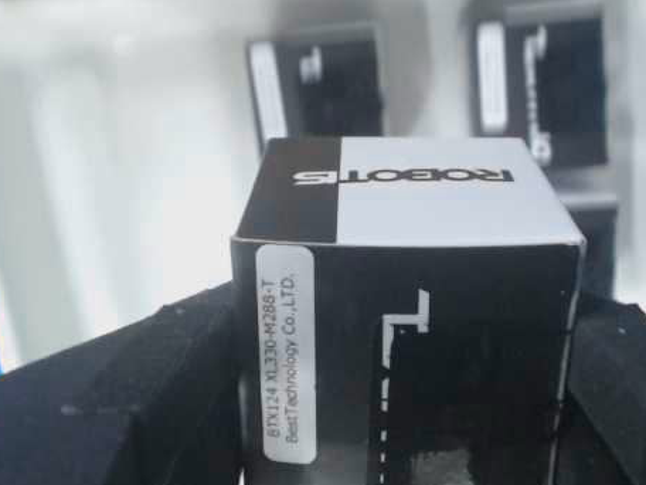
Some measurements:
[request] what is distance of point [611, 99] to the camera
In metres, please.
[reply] 0.379 m
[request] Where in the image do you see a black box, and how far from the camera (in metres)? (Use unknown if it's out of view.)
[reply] [403, 339], 0.125 m
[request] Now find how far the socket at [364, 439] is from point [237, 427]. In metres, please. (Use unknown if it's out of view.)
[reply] unknown
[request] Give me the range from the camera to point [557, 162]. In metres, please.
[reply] 0.337 m
